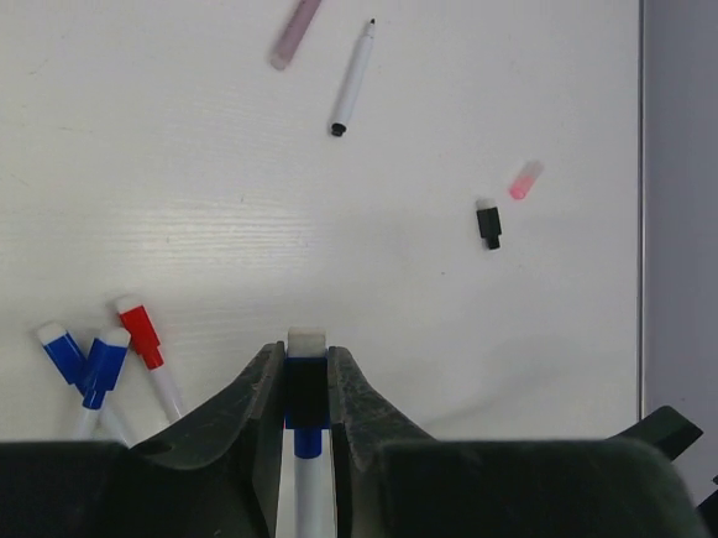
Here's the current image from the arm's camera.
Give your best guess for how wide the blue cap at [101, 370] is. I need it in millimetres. 16 mm.
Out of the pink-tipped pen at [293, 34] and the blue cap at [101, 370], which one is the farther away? The pink-tipped pen.
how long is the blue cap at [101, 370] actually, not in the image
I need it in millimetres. 40 mm.
